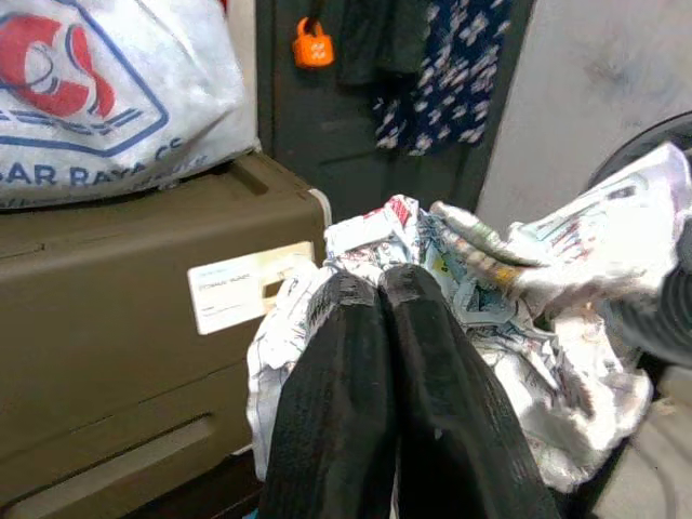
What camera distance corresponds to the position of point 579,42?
1088mm

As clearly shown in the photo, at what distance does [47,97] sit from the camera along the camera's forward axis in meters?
0.280

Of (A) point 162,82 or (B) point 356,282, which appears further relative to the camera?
(A) point 162,82

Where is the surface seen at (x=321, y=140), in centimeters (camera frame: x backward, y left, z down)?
(-90.5, 5.1, -24.1)

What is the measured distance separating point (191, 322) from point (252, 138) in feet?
0.656

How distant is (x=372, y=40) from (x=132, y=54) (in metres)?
0.618

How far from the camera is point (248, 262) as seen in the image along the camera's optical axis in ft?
1.033

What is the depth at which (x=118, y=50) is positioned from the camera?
0.310m

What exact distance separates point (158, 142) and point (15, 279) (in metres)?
0.141

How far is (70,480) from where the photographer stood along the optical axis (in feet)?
0.941

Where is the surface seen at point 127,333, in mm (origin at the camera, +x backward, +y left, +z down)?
(-278, 139, 49)

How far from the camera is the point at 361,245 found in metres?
0.107

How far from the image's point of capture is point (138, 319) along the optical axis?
0.280 metres

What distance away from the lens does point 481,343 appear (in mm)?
105

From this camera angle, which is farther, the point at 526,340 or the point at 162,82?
the point at 162,82

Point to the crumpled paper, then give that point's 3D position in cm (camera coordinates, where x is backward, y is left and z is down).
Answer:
[508, 293], at (-10.4, -3.8, 0.9)

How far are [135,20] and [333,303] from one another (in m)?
0.342
